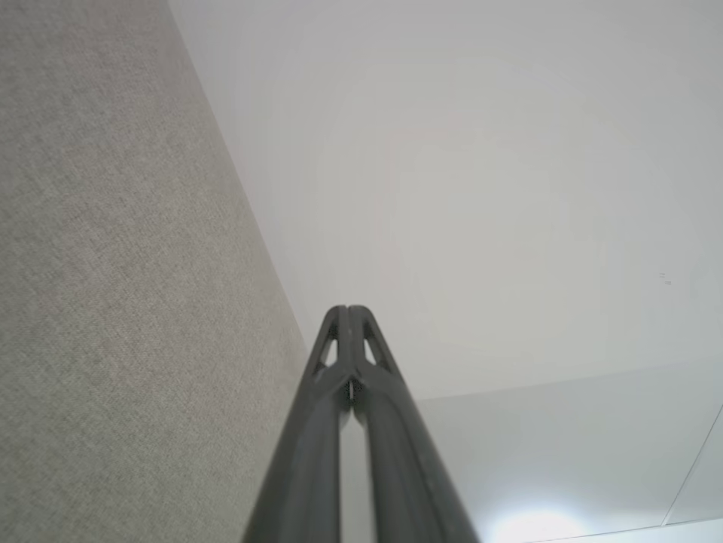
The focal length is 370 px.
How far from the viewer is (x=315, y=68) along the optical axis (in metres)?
0.48

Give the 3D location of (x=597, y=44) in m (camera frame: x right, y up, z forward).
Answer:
(0.283, 0.272, 0.439)

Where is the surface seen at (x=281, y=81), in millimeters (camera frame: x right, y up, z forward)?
(-109, 257, 495)

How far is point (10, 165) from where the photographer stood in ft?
0.50

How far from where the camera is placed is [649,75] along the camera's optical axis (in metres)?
0.45

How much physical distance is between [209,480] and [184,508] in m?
0.03

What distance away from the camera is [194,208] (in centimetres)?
28.9

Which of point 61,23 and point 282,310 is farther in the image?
point 282,310

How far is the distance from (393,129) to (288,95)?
153 mm

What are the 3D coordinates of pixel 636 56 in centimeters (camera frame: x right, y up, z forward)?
(33.3, 26.0, 44.2)

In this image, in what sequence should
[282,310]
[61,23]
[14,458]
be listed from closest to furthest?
[14,458]
[61,23]
[282,310]

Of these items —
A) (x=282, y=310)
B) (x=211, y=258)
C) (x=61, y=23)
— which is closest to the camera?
(x=61, y=23)

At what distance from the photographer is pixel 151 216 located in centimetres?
23.5

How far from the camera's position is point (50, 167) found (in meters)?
0.17

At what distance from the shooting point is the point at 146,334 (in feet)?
0.70

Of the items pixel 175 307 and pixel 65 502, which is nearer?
pixel 65 502

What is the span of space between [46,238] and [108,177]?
5.8 centimetres

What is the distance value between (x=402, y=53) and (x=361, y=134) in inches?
4.53

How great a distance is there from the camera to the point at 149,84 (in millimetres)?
262

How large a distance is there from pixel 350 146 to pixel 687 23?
43.0 centimetres

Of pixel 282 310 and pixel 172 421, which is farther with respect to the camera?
pixel 282 310

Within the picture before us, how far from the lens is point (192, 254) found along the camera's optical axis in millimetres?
272

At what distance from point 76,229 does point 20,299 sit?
0.149 feet
